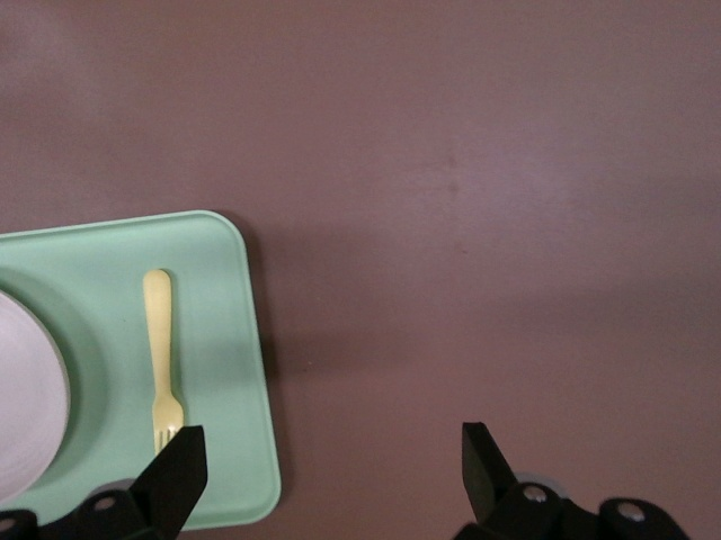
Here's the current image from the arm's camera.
Can you see if the plate at [23, 394] is left of the fingertips? Return JSON.
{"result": true}
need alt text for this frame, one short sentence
A yellow fork and a pale round plate sit on a mint green tray, with black gripper fingers at the bottom of the view.
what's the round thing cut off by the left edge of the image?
a pale plate
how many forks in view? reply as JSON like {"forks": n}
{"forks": 1}
Where along the depth axis is the plate at [23, 394], counting from the camera (inches)? Return JSON.
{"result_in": 14.2}
